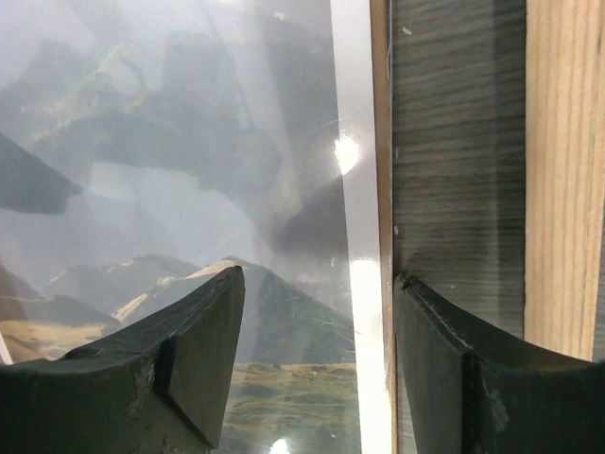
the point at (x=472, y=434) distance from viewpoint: 6.9 cm
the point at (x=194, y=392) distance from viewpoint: 9.5 cm
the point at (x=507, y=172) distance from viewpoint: 11.7 cm
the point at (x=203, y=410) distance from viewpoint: 10.1 cm
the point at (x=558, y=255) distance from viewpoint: 10.1 cm
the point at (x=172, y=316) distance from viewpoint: 10.1 cm
